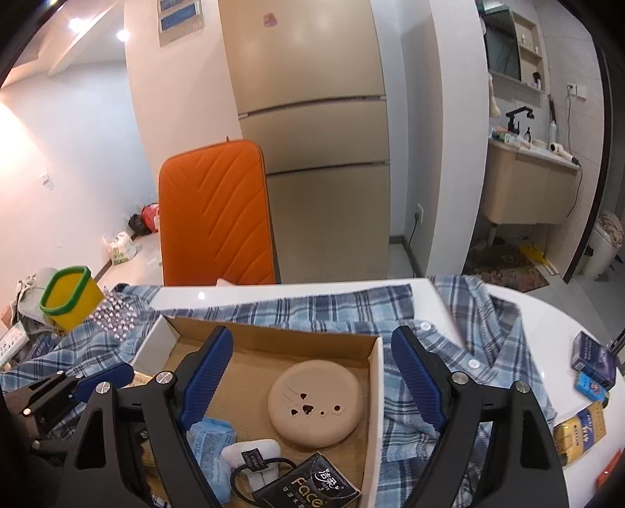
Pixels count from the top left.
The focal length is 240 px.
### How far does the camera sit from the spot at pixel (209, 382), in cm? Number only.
7.8

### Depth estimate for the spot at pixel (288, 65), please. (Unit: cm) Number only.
57.7

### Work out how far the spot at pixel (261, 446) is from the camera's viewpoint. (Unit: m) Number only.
0.133

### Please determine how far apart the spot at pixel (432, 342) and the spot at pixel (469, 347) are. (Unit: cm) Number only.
4.3

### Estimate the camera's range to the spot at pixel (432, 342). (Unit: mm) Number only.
215

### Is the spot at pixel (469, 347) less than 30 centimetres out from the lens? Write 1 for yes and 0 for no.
1

